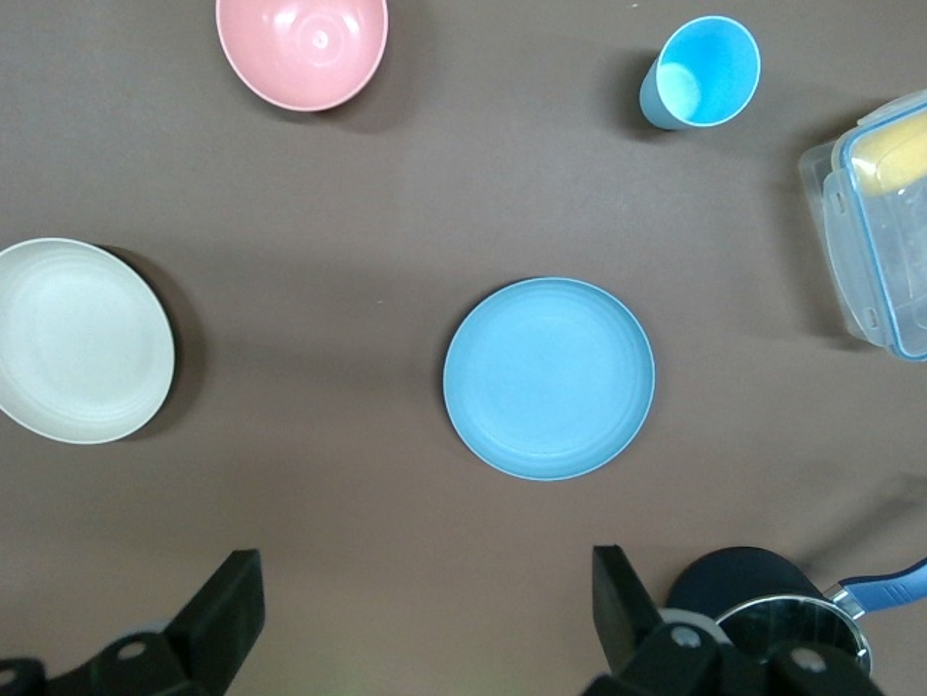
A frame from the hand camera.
Would you say the blue plate at [548, 369] is wider than 490 mm? Reply YES or NO.
NO.

At what distance from the camera does the pink plate at [307, 54] appear? Use a full sentence.
The picture puts the pink plate at [307, 54] at a depth of 486 mm.

